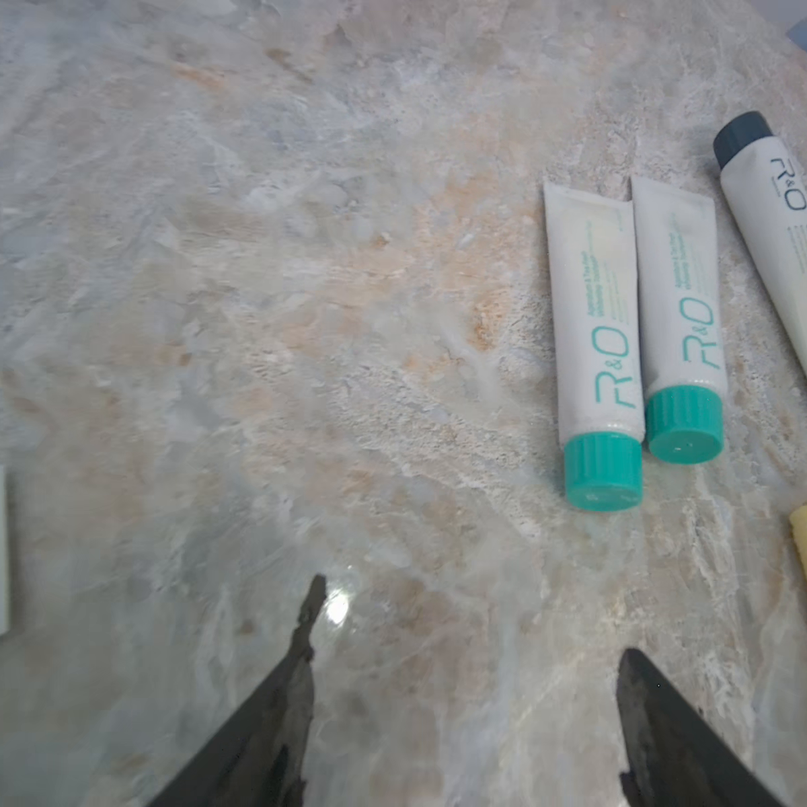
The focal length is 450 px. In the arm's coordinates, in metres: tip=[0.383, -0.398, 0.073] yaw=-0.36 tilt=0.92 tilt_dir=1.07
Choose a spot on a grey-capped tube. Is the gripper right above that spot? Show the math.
Grey-capped tube: at (801, 280)
Going straight down, the gripper lands at: (439, 648)
Gap right in the image ≈ 0.180 m
Gap up in the image ≈ 0.155 m
Image right, in the arm's axes = (cos(yaw), sin(yaw)) = (cos(-0.36), sin(-0.36)) = (0.936, -0.352)
Image up, in the arm's axes = (-sin(yaw), cos(yaw)) = (0.352, 0.936)
Move = gap right × image right + gap up × image up = 0.180 × (0.936, -0.352) + 0.155 × (0.352, 0.936) = (0.223, 0.082) m
New position = tip + move = (0.383, -0.398) + (0.223, 0.082) = (0.606, -0.316) m
Length of the move = √(0.223² + 0.082²) = 0.238 m
Lined up (within 0.02 m)? 0.238 ≥ 0.02, so no
